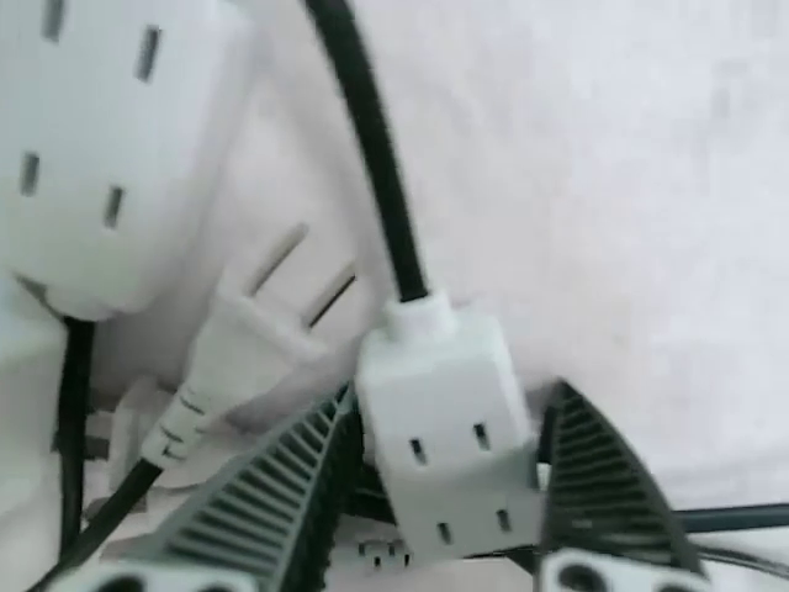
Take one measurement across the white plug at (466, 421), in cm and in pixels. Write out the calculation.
Real size ≈ 3.0 cm
Opposite edges: (375, 447), (524, 405)
Size in pixels = √((524 - 375)² + (447 - 405)²) = 155 px
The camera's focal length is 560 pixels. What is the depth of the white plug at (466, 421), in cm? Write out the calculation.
Depth = focal length · real size / size in pixels = 560 · 3.0 / 155 = 10.8 cm
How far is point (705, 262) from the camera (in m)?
0.099
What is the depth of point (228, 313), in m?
0.103
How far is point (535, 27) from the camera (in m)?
0.083
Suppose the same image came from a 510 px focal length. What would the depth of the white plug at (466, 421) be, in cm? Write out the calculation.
Depth = focal length · real size / size in pixels = 510 · 3.0 / 155 = 9.9 cm
